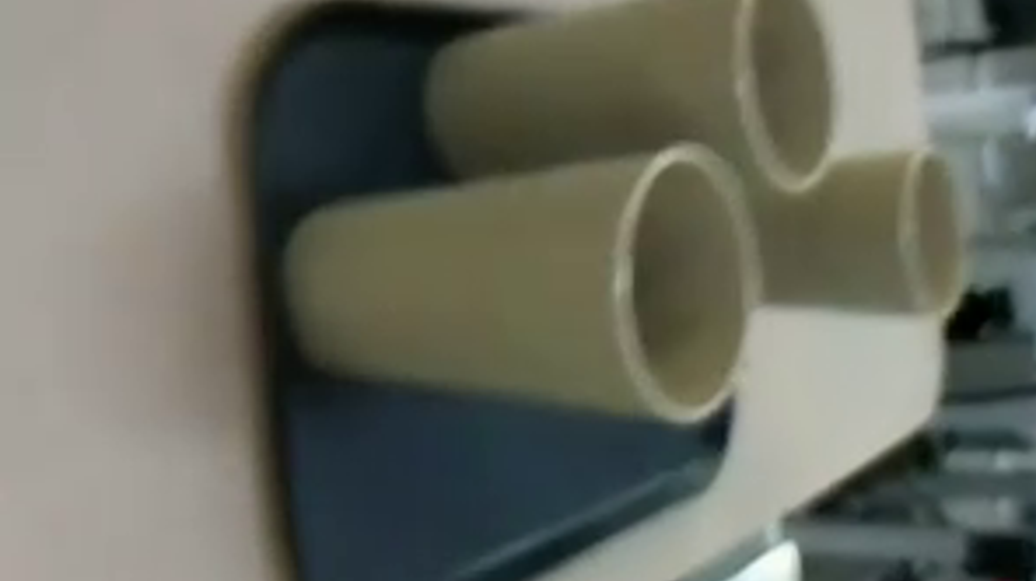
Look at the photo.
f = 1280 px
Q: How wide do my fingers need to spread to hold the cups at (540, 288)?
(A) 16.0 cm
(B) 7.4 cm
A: (B) 7.4 cm
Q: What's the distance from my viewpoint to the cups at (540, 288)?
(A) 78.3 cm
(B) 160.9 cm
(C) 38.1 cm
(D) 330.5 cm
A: (C) 38.1 cm
